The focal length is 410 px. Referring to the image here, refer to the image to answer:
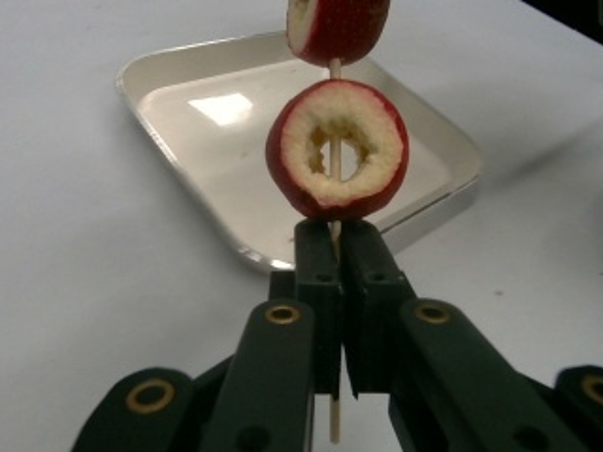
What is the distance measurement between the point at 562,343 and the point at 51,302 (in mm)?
200

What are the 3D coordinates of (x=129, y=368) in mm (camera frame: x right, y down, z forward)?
(-56, 46, 130)

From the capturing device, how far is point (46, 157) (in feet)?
0.58

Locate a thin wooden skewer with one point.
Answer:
(334, 72)

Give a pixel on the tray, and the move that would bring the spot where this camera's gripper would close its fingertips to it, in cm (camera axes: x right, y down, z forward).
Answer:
(200, 104), offset (-6.1, -7.3, 10.5)

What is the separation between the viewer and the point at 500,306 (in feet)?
0.59

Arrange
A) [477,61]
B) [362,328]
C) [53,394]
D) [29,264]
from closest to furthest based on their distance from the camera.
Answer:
[362,328]
[53,394]
[29,264]
[477,61]

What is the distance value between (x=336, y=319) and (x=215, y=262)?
0.306ft

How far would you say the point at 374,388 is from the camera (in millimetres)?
78

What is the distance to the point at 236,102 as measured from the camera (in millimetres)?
226

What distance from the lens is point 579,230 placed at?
225mm

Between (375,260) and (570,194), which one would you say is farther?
(570,194)

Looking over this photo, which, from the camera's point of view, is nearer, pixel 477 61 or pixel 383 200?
pixel 383 200

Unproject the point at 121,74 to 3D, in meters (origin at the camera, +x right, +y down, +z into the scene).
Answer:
(-0.087, -0.073, 0.193)

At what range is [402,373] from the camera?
2.82 inches

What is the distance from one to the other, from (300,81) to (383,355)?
0.21 meters

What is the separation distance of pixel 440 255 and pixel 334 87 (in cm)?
12.6

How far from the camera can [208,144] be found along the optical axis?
0.658 feet

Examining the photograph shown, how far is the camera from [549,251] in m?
0.21
